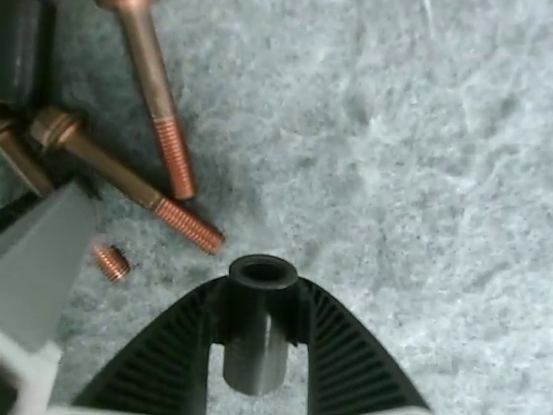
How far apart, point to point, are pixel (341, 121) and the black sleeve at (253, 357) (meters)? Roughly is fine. Estimated: 0.08 meters.
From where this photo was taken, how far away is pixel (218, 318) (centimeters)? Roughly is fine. It's roughly 11 centimeters from the lens.
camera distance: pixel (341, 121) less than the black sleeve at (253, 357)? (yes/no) no
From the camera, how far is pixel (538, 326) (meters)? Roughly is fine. Maybe 0.16 meters.
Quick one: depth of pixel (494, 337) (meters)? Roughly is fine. Pixel (494, 337) sits about 0.16 meters away.
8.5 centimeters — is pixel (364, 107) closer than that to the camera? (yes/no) no
